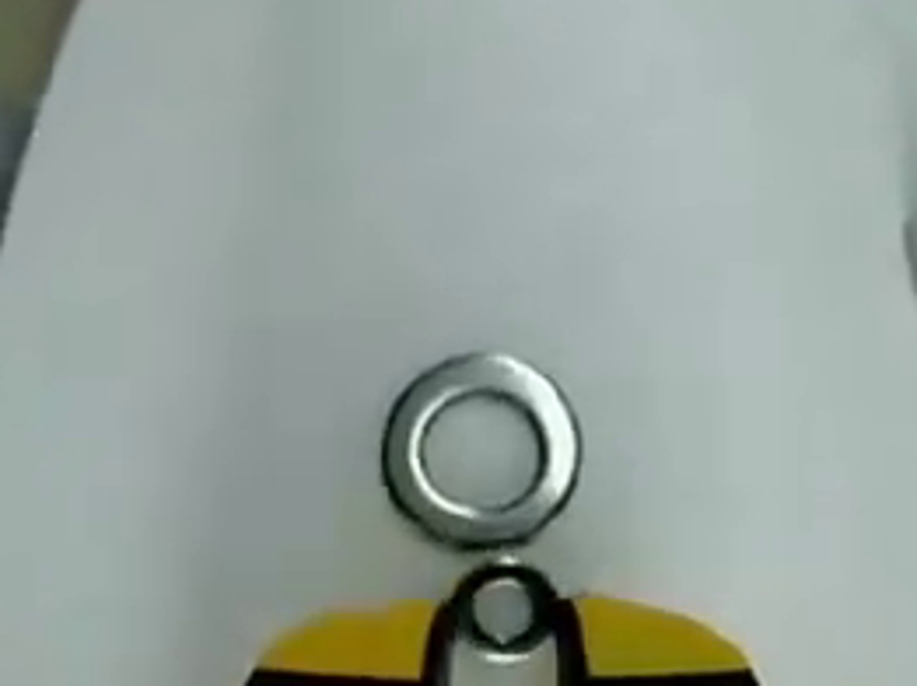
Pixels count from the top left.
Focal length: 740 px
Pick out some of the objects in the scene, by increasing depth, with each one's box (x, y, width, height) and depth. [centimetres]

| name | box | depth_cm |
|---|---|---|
| silver metal washer | [452, 560, 104, 105] | 12.4 |
| silver metal washer | [382, 354, 199, 196] | 13.7 |

